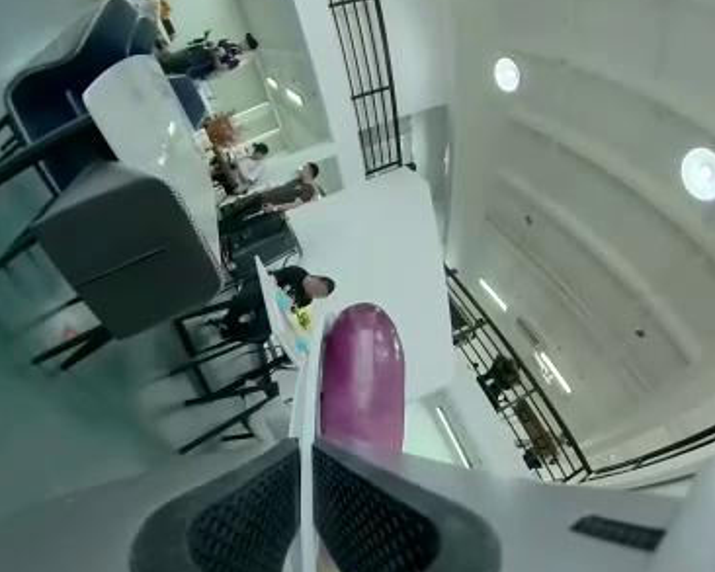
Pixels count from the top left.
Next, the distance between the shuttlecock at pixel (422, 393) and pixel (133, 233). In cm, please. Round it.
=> Not in the image.
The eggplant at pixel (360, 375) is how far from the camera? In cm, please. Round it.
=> 14
